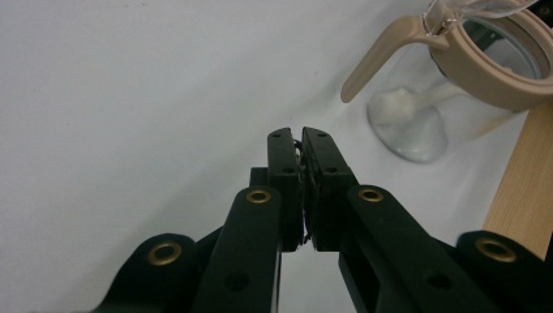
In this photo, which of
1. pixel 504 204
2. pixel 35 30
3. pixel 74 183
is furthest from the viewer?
pixel 504 204

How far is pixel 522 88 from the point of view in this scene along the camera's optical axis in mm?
143

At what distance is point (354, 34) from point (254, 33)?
101 millimetres

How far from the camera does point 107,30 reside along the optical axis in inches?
8.44

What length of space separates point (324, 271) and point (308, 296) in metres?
0.017

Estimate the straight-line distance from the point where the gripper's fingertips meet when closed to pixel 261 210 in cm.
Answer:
4.4

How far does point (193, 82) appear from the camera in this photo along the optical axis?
0.211 metres

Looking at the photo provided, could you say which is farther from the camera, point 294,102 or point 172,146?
point 294,102

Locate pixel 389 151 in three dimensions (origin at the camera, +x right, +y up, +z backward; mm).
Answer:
(90, 4, -226)

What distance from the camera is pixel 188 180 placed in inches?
7.01

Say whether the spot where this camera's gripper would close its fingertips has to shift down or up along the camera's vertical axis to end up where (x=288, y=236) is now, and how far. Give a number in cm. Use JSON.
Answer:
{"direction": "down", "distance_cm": 2.2}

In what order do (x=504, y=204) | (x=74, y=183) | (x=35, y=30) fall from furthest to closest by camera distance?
(x=504, y=204)
(x=35, y=30)
(x=74, y=183)

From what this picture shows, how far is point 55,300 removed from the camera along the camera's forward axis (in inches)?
5.41

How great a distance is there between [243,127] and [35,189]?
0.126 meters

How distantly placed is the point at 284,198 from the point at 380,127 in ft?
0.564

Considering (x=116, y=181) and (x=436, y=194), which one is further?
(x=436, y=194)

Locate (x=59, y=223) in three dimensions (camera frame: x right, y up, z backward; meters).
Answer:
(-0.118, -0.036, -0.152)

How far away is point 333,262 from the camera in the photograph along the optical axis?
0.176 meters

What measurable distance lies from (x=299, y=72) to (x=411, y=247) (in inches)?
8.01

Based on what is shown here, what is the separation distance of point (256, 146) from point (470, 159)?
185 millimetres

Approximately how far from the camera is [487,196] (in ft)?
0.749

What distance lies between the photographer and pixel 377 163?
0.218 metres

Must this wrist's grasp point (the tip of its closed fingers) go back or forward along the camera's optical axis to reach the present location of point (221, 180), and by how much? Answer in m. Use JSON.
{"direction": "forward", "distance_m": 0.071}

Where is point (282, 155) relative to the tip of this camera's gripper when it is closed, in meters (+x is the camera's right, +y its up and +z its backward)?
(-0.008, 0.002, 0.015)

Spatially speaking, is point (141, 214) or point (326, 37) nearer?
point (141, 214)

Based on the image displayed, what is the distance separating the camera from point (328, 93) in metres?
0.237

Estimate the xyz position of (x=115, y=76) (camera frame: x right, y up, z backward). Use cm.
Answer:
(-11.4, 5.7, -19.9)
